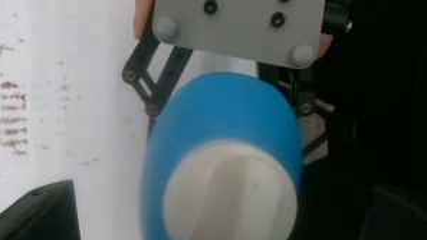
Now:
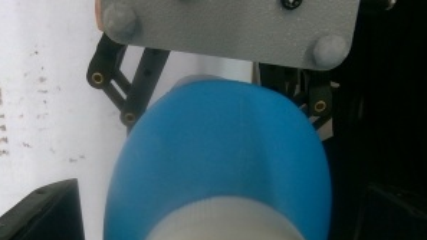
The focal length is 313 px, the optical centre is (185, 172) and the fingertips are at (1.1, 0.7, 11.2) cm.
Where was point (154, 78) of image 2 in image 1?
[175, 79]
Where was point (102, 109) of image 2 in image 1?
[118, 117]
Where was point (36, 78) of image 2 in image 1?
[59, 86]
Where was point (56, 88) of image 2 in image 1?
[77, 96]
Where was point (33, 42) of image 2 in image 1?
[59, 54]
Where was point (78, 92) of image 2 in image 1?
[97, 100]
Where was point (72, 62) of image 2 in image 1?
[93, 73]
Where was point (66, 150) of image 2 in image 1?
[82, 153]
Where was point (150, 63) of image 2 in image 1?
[173, 67]
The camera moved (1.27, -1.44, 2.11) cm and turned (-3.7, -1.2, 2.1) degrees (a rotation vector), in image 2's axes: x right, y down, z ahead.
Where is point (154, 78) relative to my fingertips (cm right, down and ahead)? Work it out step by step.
In image 1: (175, 79)
Lens distortion: small
With the camera's turn undone = (175, 79) rotated by (3.7, 1.2, -2.1) degrees = (178, 57)
Disparity in x = 178 - 154 = 24 px
Pixels from centre = 178 - 185 = -7 px
Depth = (focal length * move right - pixels from centre * move ahead) / disparity = (313 * 1.27 - (-7) * 2.11) / 24 = (397.51 - (-14.77)) / 24 = 412.28 / 24 = 17.2 cm
Right of the camera = (x - centre x) * depth / focal length = (154 - 185) * 17.2 / 313 = -1.7 cm
Down from the camera = (y - centre y) * depth / focal length = (78 - 172) * 17.2 / 313 = -5.2 cm
Offset = (right, down, depth) - fingertips = (-1.7, -5.2, 17.2) - (1.1, 0.7, 11.2) = (-2.8, -5.9, 6.0) cm
Between the fingers? no
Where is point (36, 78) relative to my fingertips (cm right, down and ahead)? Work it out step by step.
In image 1: (59, 86)
Lens distortion: small
With the camera's turn undone = (59, 86) rotated by (3.7, 1.2, -2.1) degrees = (61, 69)
Disparity in x = 61 - 36 = 25 px
Pixels from centre = 61 - 185 = -124 px
Depth = (focal length * move right - pixels from centre * move ahead) / disparity = (313 * 1.27 - (-124) * 2.11) / 25 = (397.51 - (-261.64)) / 25 = 659.15 / 25 = 26.4 cm
Right of the camera ~ -12.7 cm
Down from the camera ~ -8.1 cm
Offset = (right, down, depth) - fingertips = (-12.7, -8.1, 26.4) - (1.1, 0.7, 11.2) = (-13.8, -8.8, 15.2) cm
Between the fingers? no
